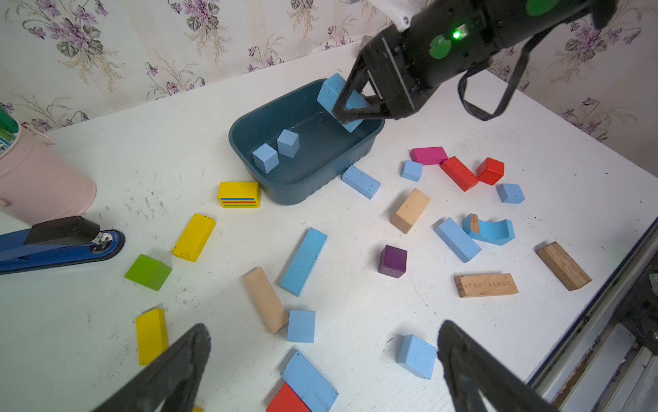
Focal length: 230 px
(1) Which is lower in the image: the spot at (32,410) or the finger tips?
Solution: In the image, the spot at (32,410) appears lower than the finger tips.
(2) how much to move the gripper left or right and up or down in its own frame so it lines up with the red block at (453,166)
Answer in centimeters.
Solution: To line the gripper up with the red block at (453,166) in its own frame, it should move 23.0 centimeters to the right and 4.5 centimeters down.
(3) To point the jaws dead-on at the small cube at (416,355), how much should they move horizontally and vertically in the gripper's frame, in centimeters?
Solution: You'd move 10.0 centimeters to the right and 16.5 centimeters down.
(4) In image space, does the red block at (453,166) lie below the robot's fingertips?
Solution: Nope.
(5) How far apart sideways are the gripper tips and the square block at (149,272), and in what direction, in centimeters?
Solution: 21.4 centimeters to the left or so.
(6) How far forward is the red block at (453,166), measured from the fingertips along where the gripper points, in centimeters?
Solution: 33.4 centimeters ahead.
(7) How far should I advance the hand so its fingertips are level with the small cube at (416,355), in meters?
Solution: Estimated 0.092 meters.
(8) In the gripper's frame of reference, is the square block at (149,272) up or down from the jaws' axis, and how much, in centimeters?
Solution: It's 11.0 centimeters down.
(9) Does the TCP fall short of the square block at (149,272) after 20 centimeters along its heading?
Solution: Nope
